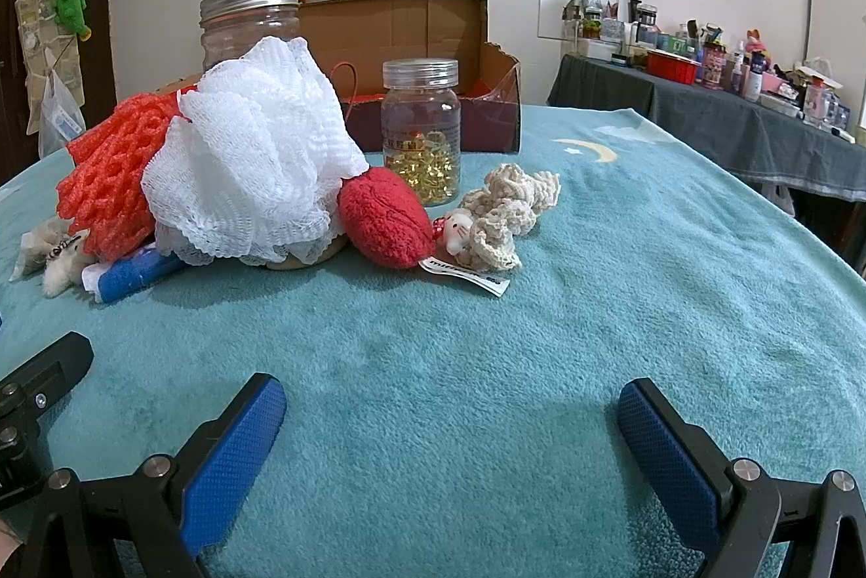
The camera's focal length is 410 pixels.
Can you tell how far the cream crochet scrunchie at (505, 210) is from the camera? 15.4cm
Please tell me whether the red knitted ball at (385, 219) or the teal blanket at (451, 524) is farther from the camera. the red knitted ball
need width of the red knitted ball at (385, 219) 3.0cm
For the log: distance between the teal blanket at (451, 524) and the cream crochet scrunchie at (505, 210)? 11.2cm
